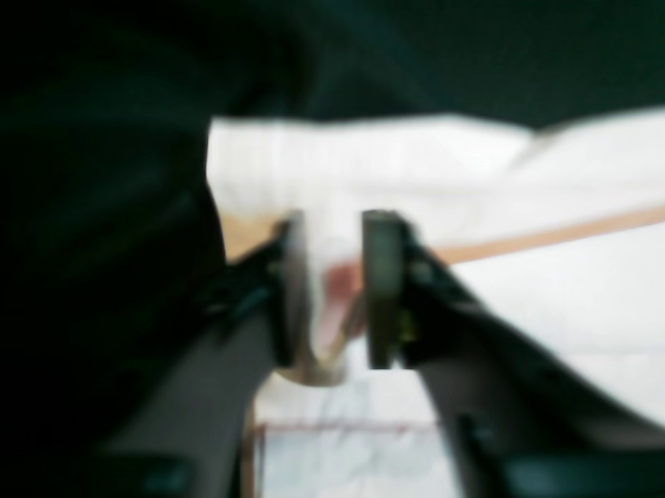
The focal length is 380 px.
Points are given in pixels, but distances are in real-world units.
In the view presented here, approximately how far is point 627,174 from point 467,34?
84 millimetres

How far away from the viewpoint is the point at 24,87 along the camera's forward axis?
163mm

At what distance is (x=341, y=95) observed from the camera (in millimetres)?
157

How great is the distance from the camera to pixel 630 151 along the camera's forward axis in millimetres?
142

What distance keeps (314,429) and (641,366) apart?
0.438ft

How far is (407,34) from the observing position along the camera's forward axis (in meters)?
0.156

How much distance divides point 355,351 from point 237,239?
6.7 cm

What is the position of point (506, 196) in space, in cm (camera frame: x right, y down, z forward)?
(6.6, -2.0, 14.2)

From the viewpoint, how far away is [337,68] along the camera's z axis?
15.7cm

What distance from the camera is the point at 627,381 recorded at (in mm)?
143

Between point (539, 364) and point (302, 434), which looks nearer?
point (539, 364)

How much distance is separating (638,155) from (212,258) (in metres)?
0.175

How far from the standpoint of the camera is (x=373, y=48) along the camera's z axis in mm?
156

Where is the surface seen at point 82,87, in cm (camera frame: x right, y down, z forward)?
(-10.6, -6.9, 16.2)

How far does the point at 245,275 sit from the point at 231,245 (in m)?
0.070

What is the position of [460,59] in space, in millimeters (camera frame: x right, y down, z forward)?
(53, -78, 154)

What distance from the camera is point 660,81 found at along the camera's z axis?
0.147 m

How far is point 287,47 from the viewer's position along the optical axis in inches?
6.22

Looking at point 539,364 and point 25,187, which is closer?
point 539,364

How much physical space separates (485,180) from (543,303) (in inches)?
2.09
